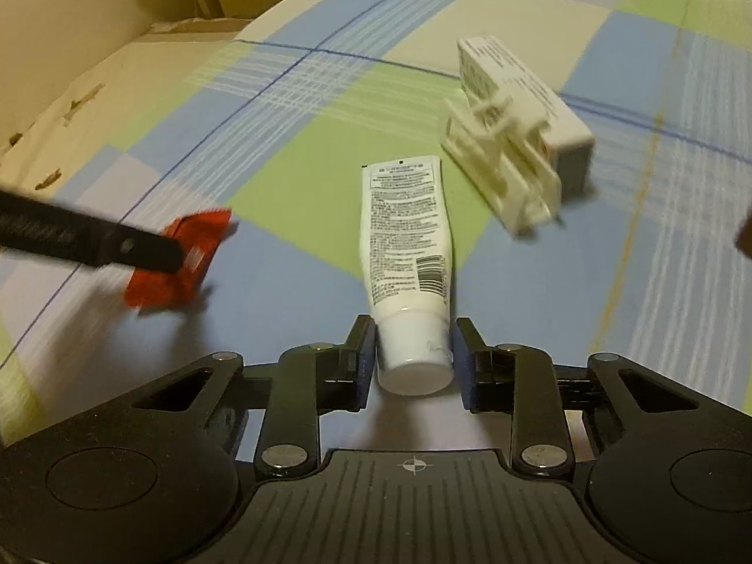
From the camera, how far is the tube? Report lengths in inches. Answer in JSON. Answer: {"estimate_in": 6.7}
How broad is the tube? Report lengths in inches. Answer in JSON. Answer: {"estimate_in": 1.2}
